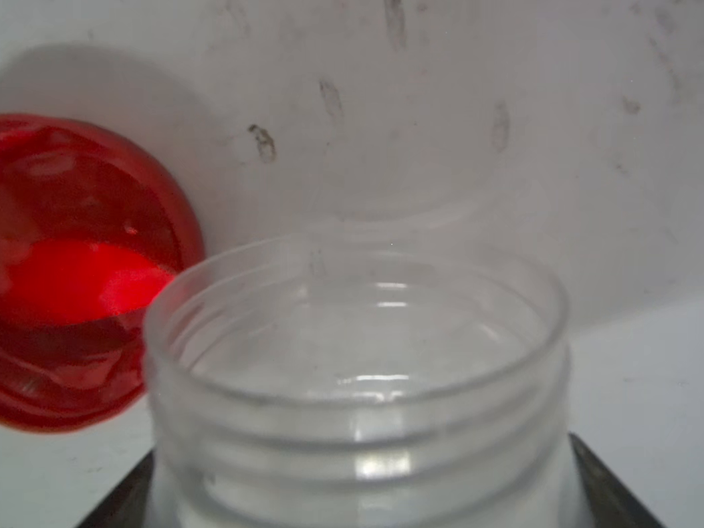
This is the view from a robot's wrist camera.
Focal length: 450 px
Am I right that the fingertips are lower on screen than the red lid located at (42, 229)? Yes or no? Yes.
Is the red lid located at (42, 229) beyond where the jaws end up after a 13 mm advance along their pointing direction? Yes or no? Yes.
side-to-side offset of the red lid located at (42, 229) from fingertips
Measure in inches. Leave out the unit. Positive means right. -3.0
